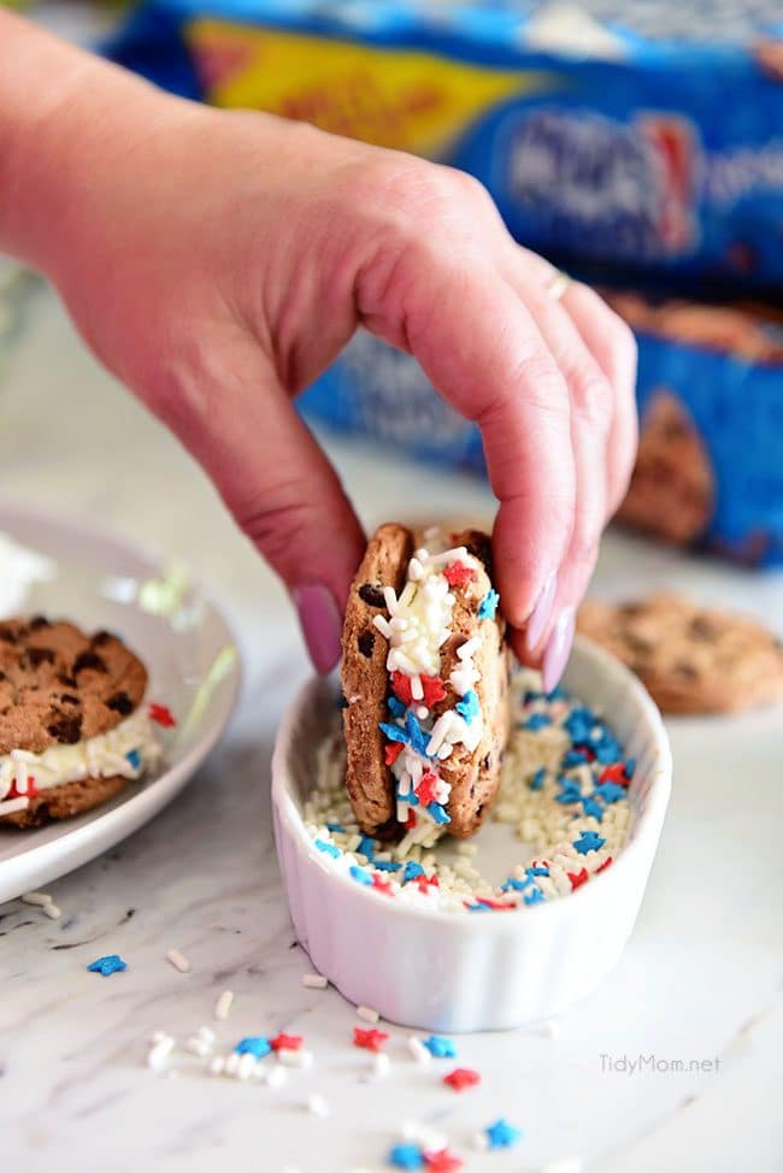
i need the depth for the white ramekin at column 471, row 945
That's 13.9 inches.
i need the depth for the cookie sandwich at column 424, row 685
That's 14.5 inches.
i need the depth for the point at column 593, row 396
That's 16.3 inches.
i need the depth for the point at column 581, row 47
That's 20.7 inches.
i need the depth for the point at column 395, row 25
That's 21.5 inches.
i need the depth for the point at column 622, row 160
That's 20.9 inches.
